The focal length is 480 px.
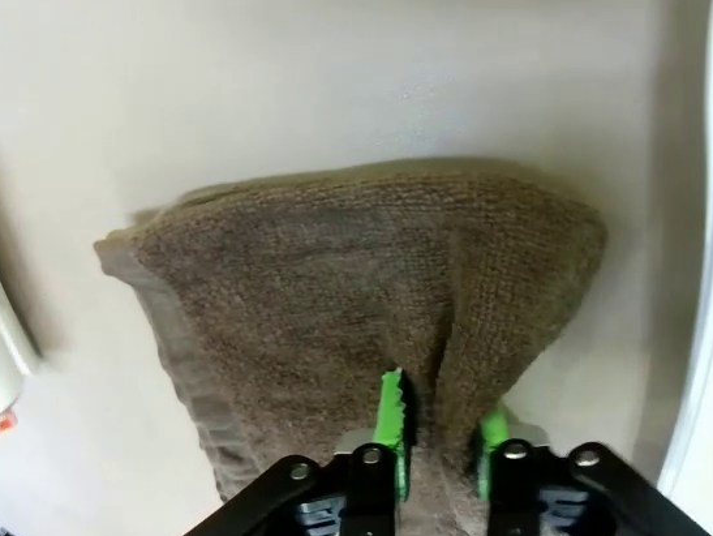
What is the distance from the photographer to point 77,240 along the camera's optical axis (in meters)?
0.177

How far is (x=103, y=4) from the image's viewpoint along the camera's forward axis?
5.12 inches

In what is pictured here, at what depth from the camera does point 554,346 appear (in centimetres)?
14.1

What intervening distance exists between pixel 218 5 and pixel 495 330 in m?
0.123

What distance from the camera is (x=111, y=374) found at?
0.682 ft

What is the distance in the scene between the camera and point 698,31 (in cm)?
9.2

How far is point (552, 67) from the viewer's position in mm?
109

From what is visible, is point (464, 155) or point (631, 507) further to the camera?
point (464, 155)

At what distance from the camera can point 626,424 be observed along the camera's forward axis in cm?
14.6

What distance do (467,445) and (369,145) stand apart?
3.63 inches

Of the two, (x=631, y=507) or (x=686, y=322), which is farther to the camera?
(x=686, y=322)

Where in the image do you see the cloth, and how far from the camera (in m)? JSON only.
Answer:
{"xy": [327, 291], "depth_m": 0.141}

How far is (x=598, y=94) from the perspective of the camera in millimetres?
108

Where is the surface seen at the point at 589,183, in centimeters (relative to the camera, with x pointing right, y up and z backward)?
(6.4, 2.3, -11.8)

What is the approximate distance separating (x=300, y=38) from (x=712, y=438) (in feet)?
0.663

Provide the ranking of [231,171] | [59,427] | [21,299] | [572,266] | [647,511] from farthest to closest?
[59,427], [21,299], [231,171], [572,266], [647,511]

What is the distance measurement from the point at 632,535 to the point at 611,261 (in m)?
0.080

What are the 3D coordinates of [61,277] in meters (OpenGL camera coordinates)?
(-0.134, -0.004, -0.189)
